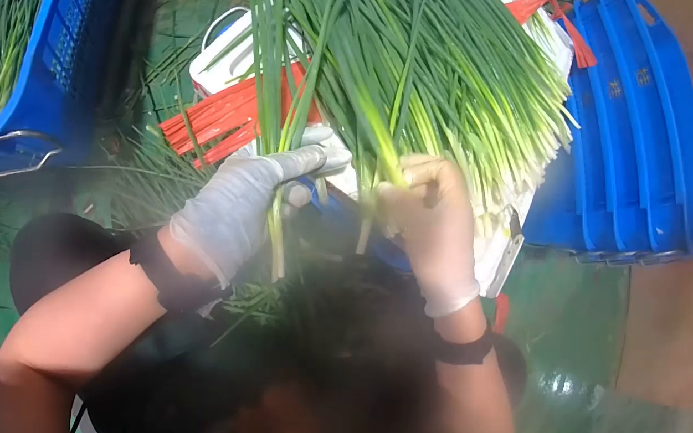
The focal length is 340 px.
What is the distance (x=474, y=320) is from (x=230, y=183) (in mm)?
218

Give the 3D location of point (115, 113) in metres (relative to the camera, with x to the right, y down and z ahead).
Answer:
(-0.483, -0.214, 0.569)

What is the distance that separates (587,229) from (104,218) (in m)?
0.998

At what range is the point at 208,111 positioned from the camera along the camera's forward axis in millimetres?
310

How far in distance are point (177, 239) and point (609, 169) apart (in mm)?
706

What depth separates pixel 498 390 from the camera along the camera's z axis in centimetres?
25.5

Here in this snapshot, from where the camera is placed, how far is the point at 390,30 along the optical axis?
14.13 inches

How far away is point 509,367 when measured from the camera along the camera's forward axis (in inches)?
12.20

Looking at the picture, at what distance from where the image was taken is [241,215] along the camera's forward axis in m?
0.227

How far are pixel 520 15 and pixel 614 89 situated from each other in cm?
24.9

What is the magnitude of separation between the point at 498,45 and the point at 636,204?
38.3 centimetres

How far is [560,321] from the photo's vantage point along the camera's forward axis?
3.012 ft

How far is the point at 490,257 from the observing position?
16.10 inches

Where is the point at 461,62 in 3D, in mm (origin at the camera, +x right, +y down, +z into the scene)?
(148, -193, 383)

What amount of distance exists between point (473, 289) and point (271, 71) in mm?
257

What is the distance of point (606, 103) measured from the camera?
520 mm

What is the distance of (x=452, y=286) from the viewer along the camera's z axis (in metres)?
0.251

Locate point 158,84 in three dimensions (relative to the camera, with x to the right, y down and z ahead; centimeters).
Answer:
(-42.1, -29.6, 64.0)
